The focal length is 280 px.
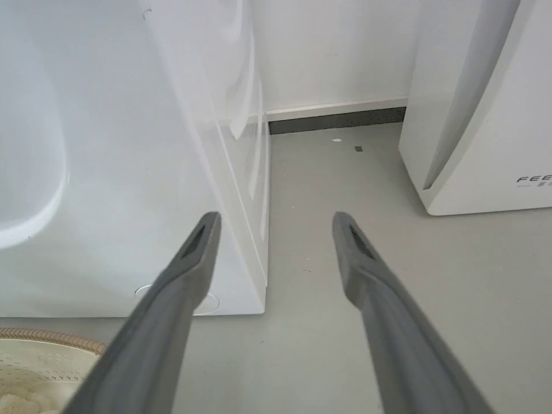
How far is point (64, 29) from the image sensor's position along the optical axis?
14.0 cm

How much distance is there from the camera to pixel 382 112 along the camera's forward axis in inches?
29.14

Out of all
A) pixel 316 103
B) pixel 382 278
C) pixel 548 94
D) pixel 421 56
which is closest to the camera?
pixel 382 278

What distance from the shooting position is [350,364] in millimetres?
397

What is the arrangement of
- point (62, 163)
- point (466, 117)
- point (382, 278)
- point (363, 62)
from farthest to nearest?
1. point (363, 62)
2. point (466, 117)
3. point (62, 163)
4. point (382, 278)

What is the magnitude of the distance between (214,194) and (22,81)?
15.1cm

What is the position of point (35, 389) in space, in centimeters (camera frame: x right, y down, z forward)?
(-36.4, 27.7, 40.5)

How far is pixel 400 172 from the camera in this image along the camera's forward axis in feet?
2.078

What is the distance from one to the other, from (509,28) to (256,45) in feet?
1.544

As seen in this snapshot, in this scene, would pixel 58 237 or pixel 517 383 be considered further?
pixel 517 383

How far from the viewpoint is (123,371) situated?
5.5cm

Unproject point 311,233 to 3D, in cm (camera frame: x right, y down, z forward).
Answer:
(7.0, 5.1, 55.5)

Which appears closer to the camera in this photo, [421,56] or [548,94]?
[548,94]

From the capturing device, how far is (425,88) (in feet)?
1.560

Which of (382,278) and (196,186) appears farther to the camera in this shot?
(196,186)

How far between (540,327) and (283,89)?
2.207 ft

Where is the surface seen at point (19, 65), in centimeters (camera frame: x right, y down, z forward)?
(-16.7, -9.2, 17.3)

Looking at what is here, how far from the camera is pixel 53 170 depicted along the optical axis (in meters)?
0.237

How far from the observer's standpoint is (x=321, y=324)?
43.9 cm

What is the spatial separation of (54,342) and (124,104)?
0.305 m

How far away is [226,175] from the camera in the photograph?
0.261m

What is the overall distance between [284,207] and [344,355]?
0.306m

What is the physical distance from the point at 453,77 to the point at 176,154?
39.3 cm
